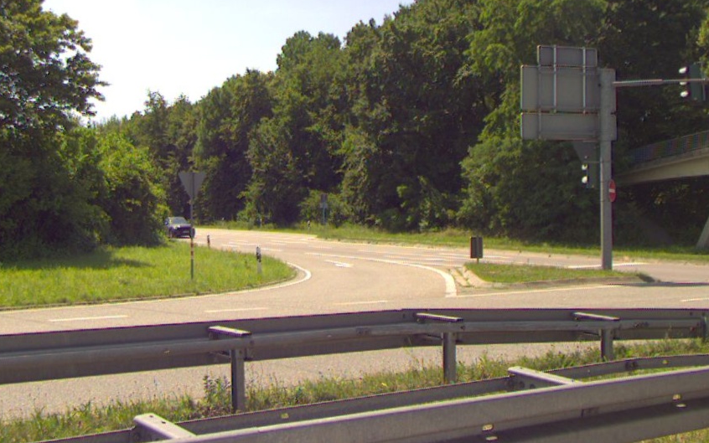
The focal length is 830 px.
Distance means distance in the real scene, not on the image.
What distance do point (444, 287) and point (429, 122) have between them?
5111 centimetres

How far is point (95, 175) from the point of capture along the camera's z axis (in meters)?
33.0

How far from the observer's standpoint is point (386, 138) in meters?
69.7

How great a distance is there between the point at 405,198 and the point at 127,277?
57.2m

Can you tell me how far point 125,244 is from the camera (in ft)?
94.4

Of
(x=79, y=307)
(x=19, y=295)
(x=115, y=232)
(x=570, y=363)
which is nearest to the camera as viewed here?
(x=570, y=363)

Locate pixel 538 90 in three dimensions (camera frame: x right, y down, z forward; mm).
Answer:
(5149, -3665, 24990)

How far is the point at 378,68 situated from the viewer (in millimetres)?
69165

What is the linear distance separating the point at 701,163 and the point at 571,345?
4661 cm

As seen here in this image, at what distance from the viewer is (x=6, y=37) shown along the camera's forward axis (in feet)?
82.7

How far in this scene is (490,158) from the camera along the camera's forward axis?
57.2 m

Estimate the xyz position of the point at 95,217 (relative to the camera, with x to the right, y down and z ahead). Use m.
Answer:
(-9.29, -0.14, 28.59)

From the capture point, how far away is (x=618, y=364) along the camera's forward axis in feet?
25.4

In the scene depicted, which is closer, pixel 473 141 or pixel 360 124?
pixel 473 141

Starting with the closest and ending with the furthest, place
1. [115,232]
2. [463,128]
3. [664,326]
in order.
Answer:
[664,326] < [115,232] < [463,128]

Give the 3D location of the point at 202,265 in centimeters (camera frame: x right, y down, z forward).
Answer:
(-450, 127, 2400)

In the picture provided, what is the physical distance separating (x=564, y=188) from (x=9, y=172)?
1542 inches

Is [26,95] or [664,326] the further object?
[26,95]

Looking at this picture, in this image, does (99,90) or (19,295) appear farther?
(99,90)

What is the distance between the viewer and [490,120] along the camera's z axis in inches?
2339

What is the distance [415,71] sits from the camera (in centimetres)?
6999

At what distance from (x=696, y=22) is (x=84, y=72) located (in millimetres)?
43676

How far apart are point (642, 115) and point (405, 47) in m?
17.8
